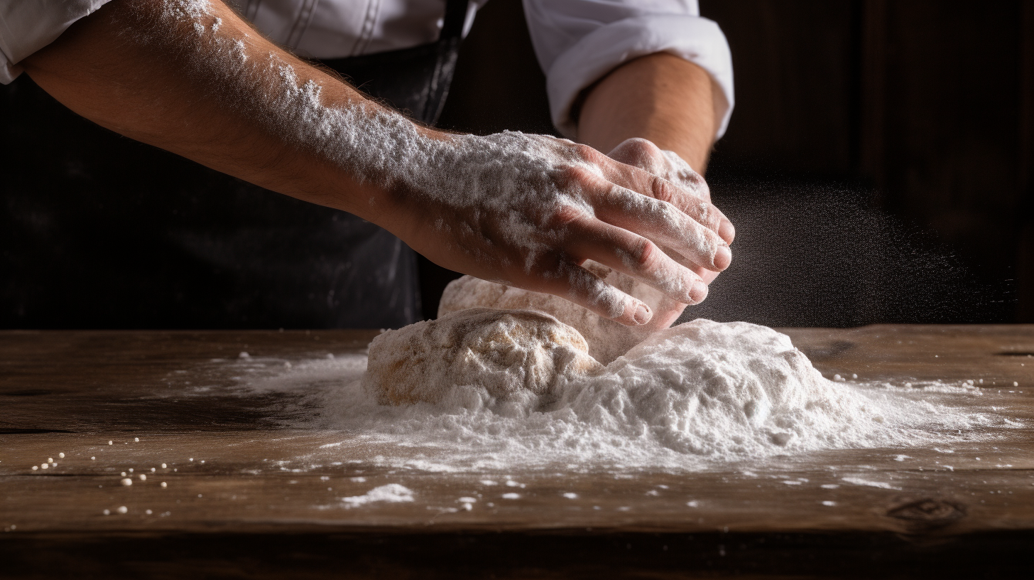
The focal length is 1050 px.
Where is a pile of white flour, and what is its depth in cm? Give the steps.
Location: (628, 408)
Endpoints: (256, 387), (990, 419)
Span in pixels = √((990 − 256)² + (419 − 387)²) = 735 px
Physical span ≈ 38.7 cm
Distance from the camera = focal length × physical span ÷ span in pixels = 1050 × 38.7 ÷ 735 = 55.3 cm
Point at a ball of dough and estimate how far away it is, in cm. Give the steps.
Location: (476, 355)
Endpoints: (367, 366), (586, 347)
Span in pixels = √((586 − 367)² + (366 − 347)²) = 220 px
Physical span ≈ 12.4 cm
Distance from the camera = focal length × physical span ÷ span in pixels = 1050 × 12.4 ÷ 220 = 59.2 cm
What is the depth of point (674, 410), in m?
0.54
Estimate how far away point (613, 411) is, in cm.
54.0
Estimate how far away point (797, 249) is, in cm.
68.8
